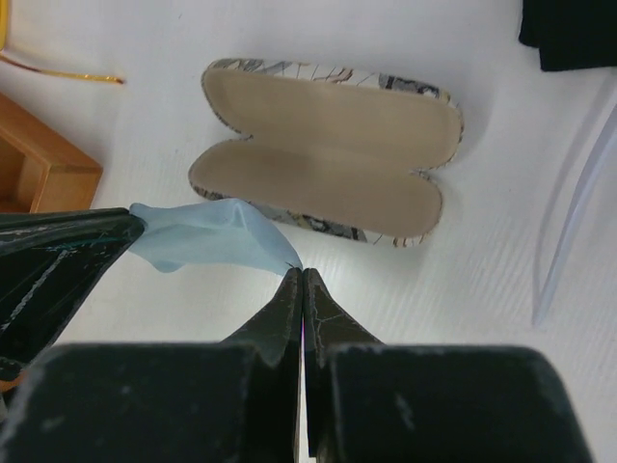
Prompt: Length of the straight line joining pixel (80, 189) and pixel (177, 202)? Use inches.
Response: Approx. 3.5 inches

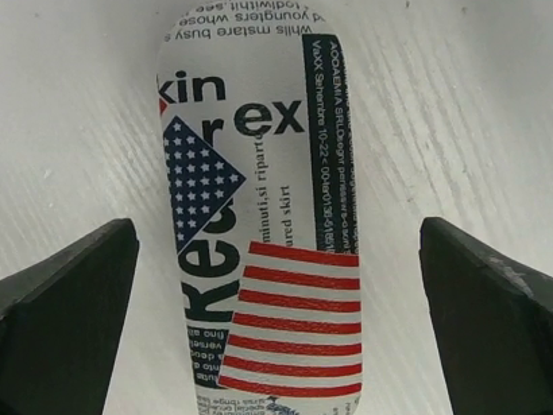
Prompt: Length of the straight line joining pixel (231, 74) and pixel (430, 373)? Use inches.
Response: Approx. 5.8 inches

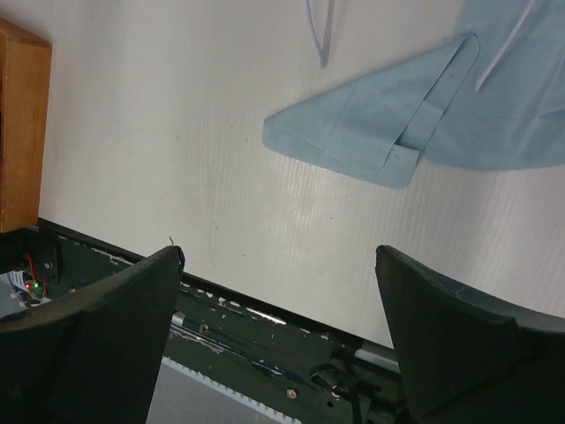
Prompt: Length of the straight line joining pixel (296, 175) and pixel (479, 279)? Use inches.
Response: Approx. 6.7 inches

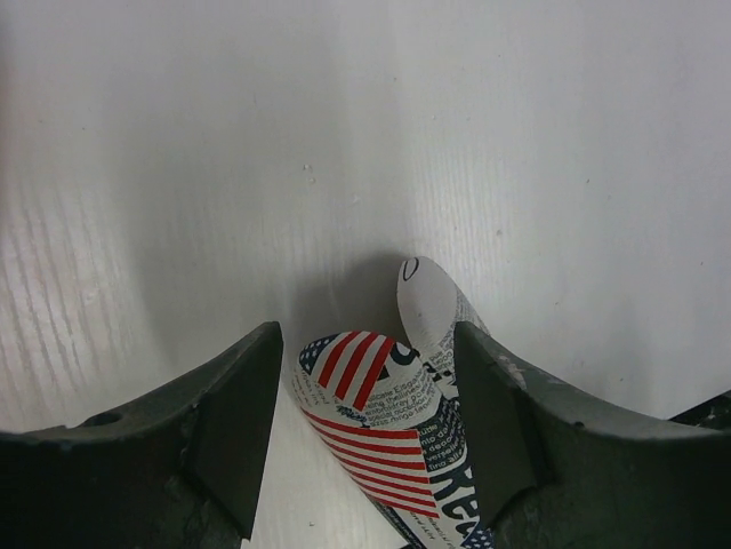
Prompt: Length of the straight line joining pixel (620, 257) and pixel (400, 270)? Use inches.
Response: Approx. 6.4 inches

